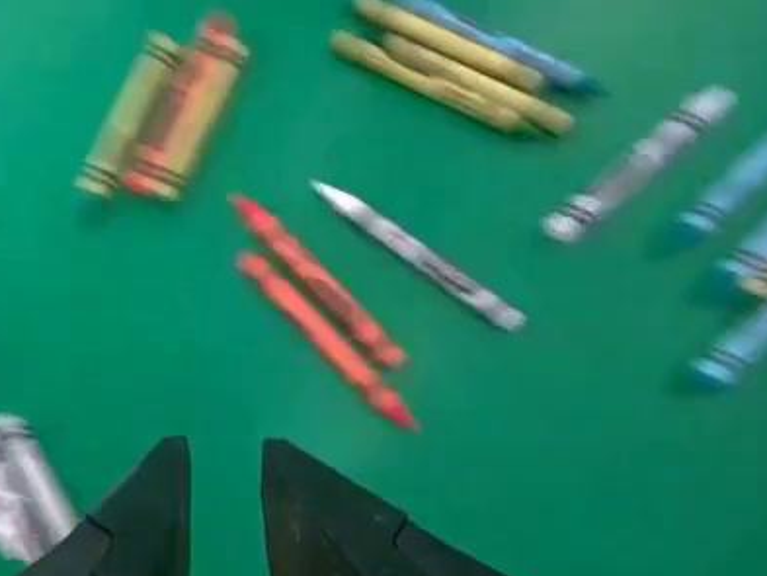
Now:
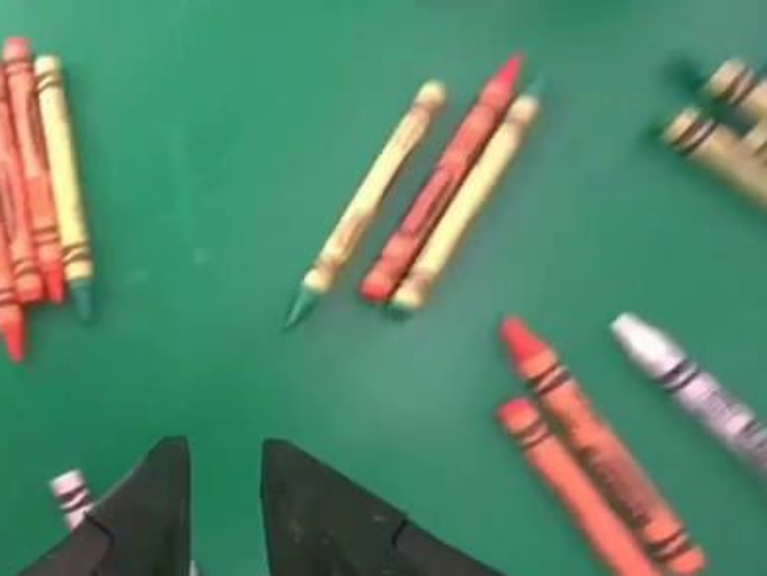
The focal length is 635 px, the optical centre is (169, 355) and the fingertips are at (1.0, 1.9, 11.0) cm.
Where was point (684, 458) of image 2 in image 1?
[377, 278]
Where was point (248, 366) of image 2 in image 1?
[51, 259]
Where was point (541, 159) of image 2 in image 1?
[257, 85]
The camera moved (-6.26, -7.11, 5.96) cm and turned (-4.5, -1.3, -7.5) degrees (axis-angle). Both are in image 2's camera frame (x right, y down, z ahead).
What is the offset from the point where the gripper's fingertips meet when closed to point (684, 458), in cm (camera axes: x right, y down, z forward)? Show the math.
Match in image 1: (377, 278)
Lens distortion: small
With the camera's turn undone = (377, 278) rotated by (4.5, 1.3, 7.5) degrees = (407, 256)
Parallax in x = 407 - 684 = -277 px
Pixels from centre = 407 - 169 = 238 px
Depth = (focal length * move right - pixels from centre * move ahead) / parallax = (635 * (-6.26) - 238 * 5.96) / (-277) = (-3975.1 - 1418.48) / (-277) = -5393.58 / (-277) = 19.5 cm
Right of the camera ~ 16.1 cm
Down from the camera ~ 3.2 cm
From the fingertips = (right, down, depth) - fingertips = (16.1, 3.2, 19.5) - (1.0, 1.9, 11.0) = (15.1, 1.3, 8.5) cm
Would the fingertips close on that exact spot? no
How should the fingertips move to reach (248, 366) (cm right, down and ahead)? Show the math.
Match in image 1: (51, 259)
Lens distortion: small
With the camera's turn undone = (51, 259) rotated by (4.5, 1.3, 7.5) degrees = (81, 194)
Parallax in y = 194 - 366 = -172 px
Pixels from centre = 194 - 355 = -161 px
Depth = (focal length * move down - pixels from centre * move ahead) / parallax = (635 * (-7.11) - (-161) * 5.96) / (-172) = (-4514.85 - (-959.56)) / (-172) = -3555.29 / (-172) = 20.7 cm
Right of the camera = (x - centre x) * depth / focal length = (248 - 169) * 20.7 / 635 = 2.6 cm
Down from the camera = (y - centre y) * depth / focal length = (366 - 355) * 20.7 / 635 = 0.4 cm
From the fingertips = (right, down, depth) - fingertips = (2.6, 0.4, 20.7) - (1.0, 1.9, 11.0) = (1.6, -1.5, 9.7) cm
Would the fingertips close on that exact spot? no
